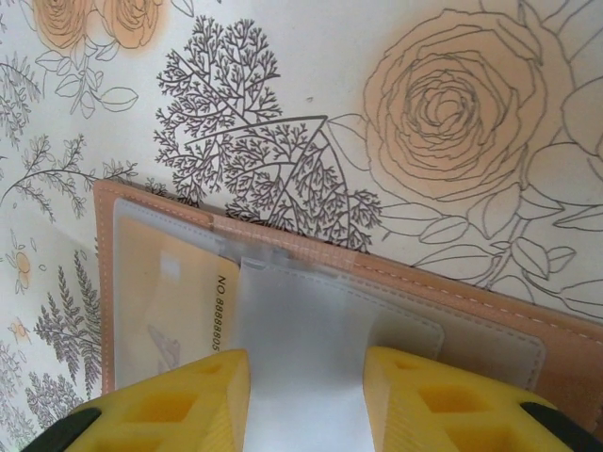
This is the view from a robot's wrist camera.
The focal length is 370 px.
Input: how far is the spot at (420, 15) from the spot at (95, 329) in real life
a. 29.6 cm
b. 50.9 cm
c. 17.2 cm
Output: c.
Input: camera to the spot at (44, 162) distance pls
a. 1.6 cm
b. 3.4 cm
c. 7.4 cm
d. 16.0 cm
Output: d.
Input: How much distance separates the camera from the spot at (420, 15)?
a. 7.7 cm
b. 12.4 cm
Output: a.
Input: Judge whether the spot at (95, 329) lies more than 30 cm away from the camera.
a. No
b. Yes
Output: a.
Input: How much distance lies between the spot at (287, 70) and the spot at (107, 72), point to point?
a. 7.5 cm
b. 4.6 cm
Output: a.
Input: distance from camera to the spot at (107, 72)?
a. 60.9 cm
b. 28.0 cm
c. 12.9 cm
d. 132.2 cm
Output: c.
